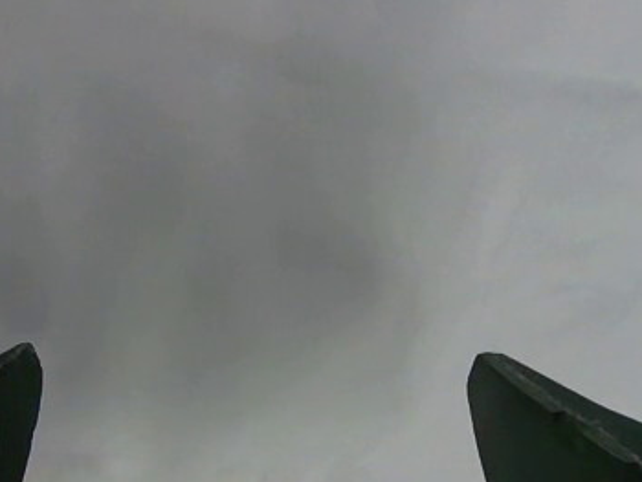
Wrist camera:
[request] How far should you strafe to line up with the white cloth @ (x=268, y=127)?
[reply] Right 0.2 centimetres
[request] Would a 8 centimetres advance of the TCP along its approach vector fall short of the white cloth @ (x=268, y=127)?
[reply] No
